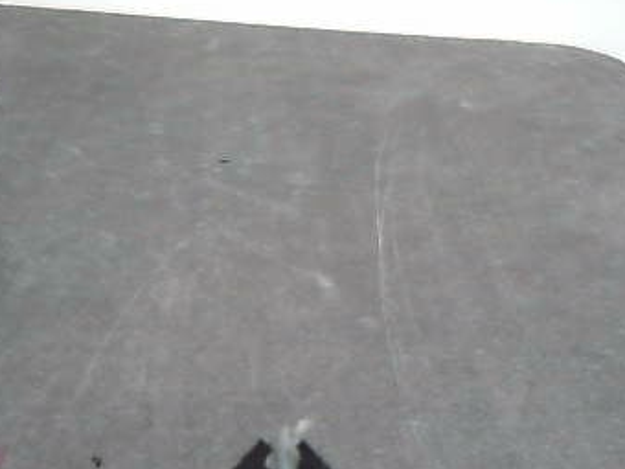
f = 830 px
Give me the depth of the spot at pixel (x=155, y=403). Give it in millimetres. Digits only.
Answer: 307
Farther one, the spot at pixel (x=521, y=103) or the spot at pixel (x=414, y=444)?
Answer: spot at pixel (x=521, y=103)
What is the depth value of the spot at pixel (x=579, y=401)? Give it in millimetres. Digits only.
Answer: 338
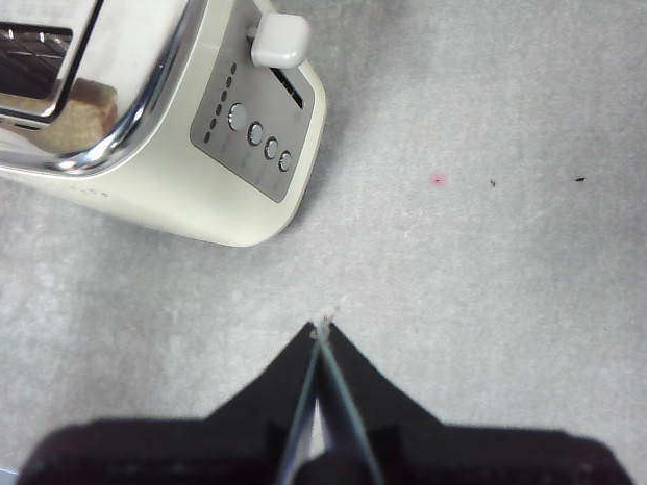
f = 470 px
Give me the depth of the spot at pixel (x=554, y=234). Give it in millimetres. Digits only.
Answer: 305
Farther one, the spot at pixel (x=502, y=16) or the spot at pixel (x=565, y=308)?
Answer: spot at pixel (x=502, y=16)
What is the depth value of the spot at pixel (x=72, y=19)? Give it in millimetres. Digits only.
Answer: 221
